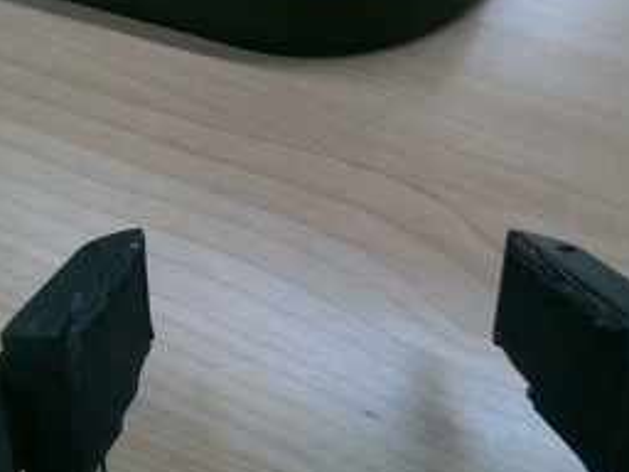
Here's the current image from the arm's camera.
Q: Guess how far pixel <522, 178> is from the lens.
A: 0.161 m
Q: What's the camera's distance to pixel <519, 424>?
A: 0.129 m
Q: For this image, is the camera closer to pixel <556, 249> or not, when compared with pixel <246, 217>? (yes/no)
A: Yes
Q: Which of these is closer to the viewer: pixel <74, 468> or pixel <308, 92>?
A: Pixel <74, 468>
